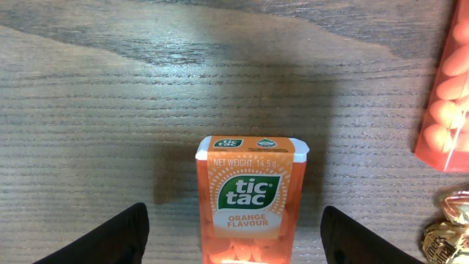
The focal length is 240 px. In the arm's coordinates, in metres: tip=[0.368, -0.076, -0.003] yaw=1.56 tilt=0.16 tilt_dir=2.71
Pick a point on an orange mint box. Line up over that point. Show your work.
Orange mint box: at (251, 167)
Where the gripper would land: (230, 220)
Offset right in the image ≈ 0.007 m
Offset up in the image ≈ 0.027 m
Image right, in the arm's axes = (cos(yaw), sin(yaw)) = (cos(1.56), sin(1.56)) = (0.011, 1.000)
Image up, in the arm's axes = (-sin(yaw), cos(yaw)) = (-1.000, 0.011)
Move = offset right * image right + offset up * image up = 0.007 * (0.011, 1.000) + 0.027 * (-1.000, 0.011) = (-0.027, 0.007) m
Target = tip + move = (0.368, -0.076) + (-0.027, 0.007) = (0.341, -0.069) m
Distance to move = sqrt((-0.027)^2 + 0.007^2) = 0.028 m
Lined up already (within 0.02 m)? 0.028 >= 0.02, so no
